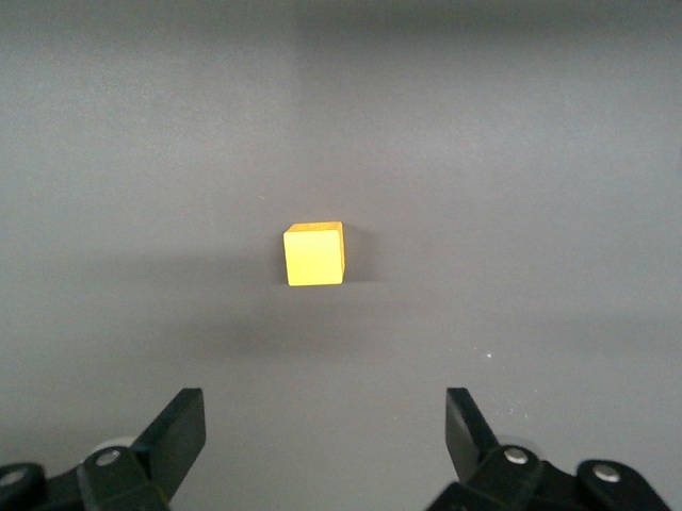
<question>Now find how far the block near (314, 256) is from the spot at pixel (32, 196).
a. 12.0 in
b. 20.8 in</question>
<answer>a. 12.0 in</answer>
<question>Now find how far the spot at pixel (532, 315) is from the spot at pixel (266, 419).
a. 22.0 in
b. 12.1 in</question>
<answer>b. 12.1 in</answer>
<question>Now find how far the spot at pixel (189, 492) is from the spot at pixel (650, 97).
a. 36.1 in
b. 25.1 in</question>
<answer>b. 25.1 in</answer>
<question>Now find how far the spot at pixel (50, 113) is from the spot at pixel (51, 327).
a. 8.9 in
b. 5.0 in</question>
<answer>a. 8.9 in</answer>
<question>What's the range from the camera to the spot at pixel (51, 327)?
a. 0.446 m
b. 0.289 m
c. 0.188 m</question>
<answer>a. 0.446 m</answer>
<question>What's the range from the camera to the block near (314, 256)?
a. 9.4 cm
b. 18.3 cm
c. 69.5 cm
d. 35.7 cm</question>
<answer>d. 35.7 cm</answer>
